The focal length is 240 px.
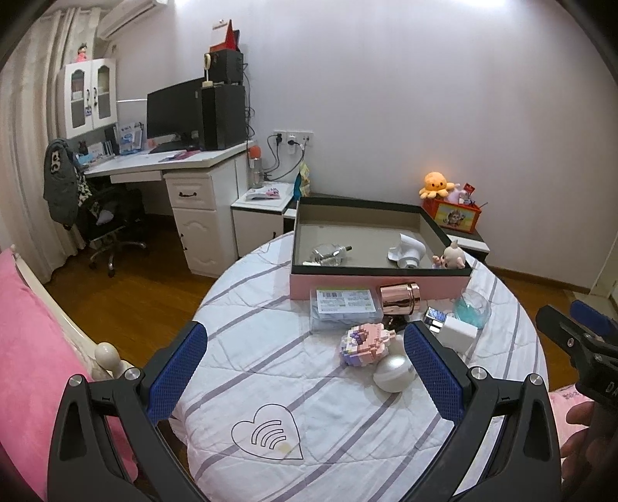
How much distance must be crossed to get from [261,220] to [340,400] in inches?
44.79

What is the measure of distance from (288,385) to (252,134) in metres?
1.50

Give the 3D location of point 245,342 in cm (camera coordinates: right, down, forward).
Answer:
(-6.9, 10.6, 26.5)

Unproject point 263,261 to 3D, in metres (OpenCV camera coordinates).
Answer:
(-0.067, 0.012, 0.398)

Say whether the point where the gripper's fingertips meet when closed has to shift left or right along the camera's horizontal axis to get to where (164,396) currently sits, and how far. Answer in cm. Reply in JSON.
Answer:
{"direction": "left", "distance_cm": 4.8}

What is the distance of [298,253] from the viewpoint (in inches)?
16.00

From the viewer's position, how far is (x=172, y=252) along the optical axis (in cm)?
159.2

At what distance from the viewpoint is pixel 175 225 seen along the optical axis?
6.242 feet

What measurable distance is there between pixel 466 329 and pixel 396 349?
0.351 ft

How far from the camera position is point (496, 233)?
131.7 cm

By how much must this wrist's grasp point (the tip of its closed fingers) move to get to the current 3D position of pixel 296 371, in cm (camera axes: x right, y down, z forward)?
(-0.7, 9.3, 10.8)

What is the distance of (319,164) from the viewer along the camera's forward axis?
1.40m

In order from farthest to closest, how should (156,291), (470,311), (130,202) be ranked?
(130,202), (156,291), (470,311)

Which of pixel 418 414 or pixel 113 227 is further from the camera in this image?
pixel 113 227

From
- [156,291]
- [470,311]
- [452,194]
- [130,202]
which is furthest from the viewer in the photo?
[130,202]

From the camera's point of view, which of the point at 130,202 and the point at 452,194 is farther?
the point at 130,202

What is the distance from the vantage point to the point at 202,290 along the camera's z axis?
131.1cm

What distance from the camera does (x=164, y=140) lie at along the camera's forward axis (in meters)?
1.43

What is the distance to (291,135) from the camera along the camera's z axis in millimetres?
1325

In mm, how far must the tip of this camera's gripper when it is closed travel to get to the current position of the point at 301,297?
200

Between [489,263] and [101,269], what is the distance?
10.065 ft

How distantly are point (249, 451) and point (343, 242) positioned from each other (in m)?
0.38

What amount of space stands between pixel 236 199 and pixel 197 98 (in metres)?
0.64

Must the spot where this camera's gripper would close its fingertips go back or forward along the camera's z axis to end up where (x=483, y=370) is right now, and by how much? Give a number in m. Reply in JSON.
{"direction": "back", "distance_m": 0.071}

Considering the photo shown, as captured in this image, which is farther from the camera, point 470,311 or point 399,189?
point 399,189

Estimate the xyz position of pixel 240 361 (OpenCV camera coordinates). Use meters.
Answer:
(-0.071, 0.121, 0.243)

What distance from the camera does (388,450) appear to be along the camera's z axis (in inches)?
6.26
